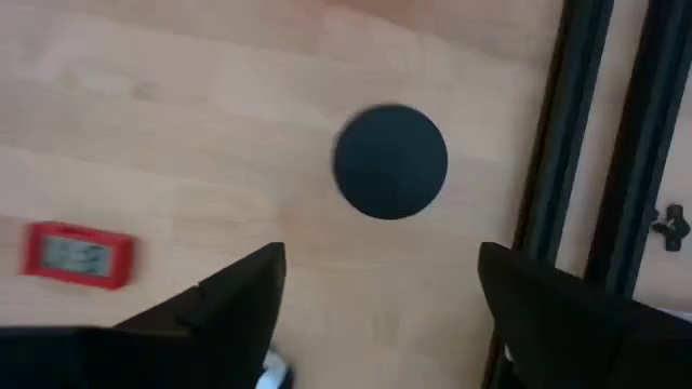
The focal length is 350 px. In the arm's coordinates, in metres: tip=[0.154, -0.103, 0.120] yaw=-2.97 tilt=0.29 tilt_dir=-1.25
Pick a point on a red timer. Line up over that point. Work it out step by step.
Red timer: at (78, 254)
Going straight down, the gripper lands at: (373, 210)
Offset right in the image ≈ -0.192 m
Offset up in the image ≈ -0.029 m
Image right, in the arm's axes = (cos(yaw), sin(yaw)) = (cos(-2.97), sin(-2.97)) = (-0.985, -0.171)
Image up, in the arm's axes = (-sin(yaw), cos(yaw)) = (0.171, -0.985)
Move = offset right * image right + offset up * image up = -0.192 * (-0.985, -0.171) + (-0.029) * (0.171, -0.985) = (0.184, 0.061) m
Target = tip + move = (0.154, -0.103) + (0.184, 0.061) = (0.338, -0.042) m
Length of the move = sqrt(0.184^2 + 0.061^2) = 0.194 m
Lined up before moving (within 0.02 m)? 0.194 >= 0.02, so no
